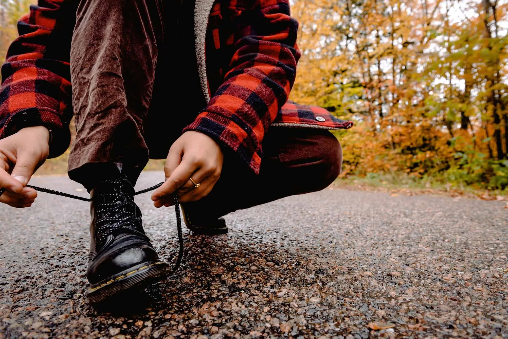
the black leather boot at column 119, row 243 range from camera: 48.8 cm
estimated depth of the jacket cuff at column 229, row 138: 53.5 cm
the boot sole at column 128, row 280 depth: 45.6 cm
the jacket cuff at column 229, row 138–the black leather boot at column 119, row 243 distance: 22.0 cm
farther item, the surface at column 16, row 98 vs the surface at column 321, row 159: The surface at column 321, row 159
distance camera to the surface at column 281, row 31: 69.3 cm
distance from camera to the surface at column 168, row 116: 77.7 cm
